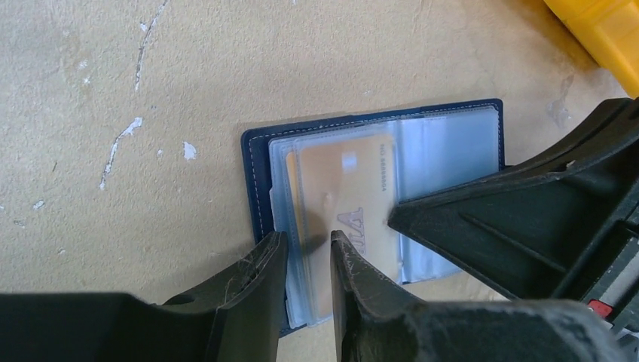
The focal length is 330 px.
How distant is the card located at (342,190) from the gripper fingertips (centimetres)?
Roughly 3.1 cm.
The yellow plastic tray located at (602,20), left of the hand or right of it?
Right.
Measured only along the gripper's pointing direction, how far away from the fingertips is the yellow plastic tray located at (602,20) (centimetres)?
Roughly 12.2 cm.
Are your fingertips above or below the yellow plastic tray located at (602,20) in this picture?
Below.
